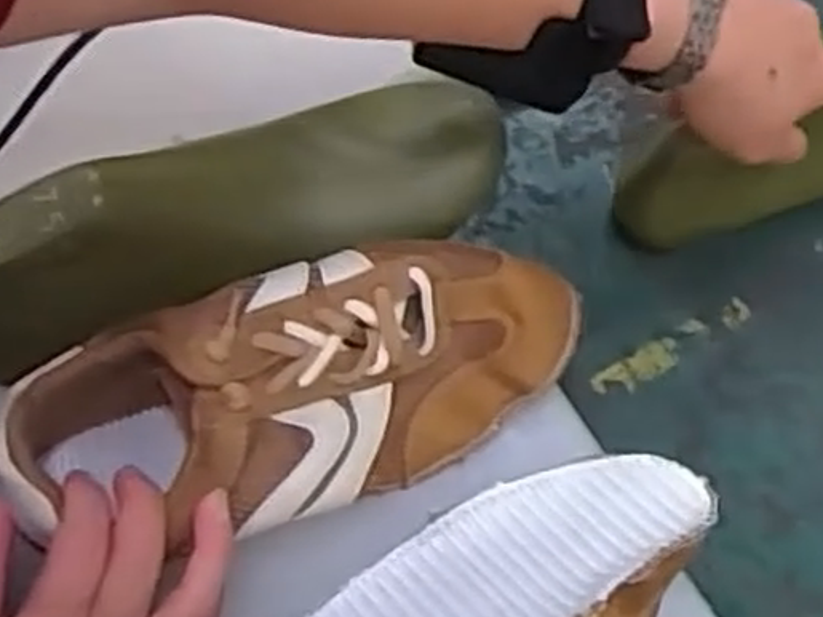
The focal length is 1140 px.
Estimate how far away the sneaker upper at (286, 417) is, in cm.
46.0
